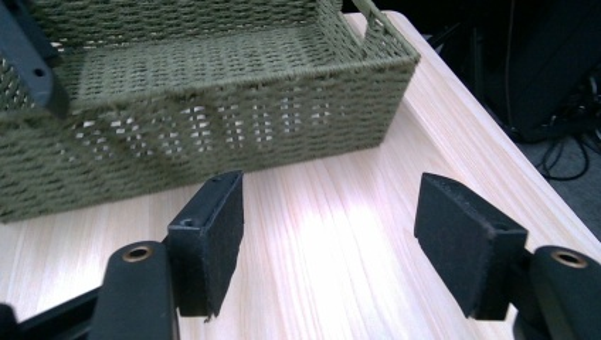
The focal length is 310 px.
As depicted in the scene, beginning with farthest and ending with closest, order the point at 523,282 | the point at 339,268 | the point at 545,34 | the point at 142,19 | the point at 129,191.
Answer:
1. the point at 545,34
2. the point at 142,19
3. the point at 129,191
4. the point at 339,268
5. the point at 523,282

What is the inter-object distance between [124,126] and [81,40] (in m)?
0.276

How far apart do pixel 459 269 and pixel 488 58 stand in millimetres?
1513

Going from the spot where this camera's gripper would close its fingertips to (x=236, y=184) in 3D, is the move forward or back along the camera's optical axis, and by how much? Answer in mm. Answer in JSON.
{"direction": "back", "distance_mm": 24}

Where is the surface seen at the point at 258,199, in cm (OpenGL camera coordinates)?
(-4.1, -2.9, -30.4)

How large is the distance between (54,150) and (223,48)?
10.81 inches

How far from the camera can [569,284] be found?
57mm

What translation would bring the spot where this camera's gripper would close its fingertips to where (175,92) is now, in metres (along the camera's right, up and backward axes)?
(-0.099, 0.062, -0.109)

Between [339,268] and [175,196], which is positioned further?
[175,196]

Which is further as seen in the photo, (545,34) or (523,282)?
(545,34)

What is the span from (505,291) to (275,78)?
0.668 feet

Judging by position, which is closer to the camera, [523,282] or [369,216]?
[523,282]

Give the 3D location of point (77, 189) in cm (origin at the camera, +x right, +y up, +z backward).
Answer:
(-19.6, -1.7, -26.9)

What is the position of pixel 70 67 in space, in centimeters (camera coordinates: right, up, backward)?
(-30.0, 13.4, -39.8)

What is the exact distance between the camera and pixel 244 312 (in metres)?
0.245

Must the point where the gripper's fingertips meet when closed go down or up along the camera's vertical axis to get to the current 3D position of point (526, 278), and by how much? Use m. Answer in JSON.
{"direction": "down", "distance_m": 0.017}

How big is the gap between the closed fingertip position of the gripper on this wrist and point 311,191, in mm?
200

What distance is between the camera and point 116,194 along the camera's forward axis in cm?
28.9

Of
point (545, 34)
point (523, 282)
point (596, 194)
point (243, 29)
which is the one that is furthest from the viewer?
point (596, 194)

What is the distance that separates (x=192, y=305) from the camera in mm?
70

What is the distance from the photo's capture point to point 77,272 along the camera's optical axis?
10.11 inches

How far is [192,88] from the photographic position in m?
0.223

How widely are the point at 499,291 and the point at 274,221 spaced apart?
0.231 m

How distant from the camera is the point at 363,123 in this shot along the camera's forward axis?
12.20 inches

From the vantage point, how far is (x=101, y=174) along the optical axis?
26.3 centimetres

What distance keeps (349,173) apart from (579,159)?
5.000 feet

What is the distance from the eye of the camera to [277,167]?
327 mm
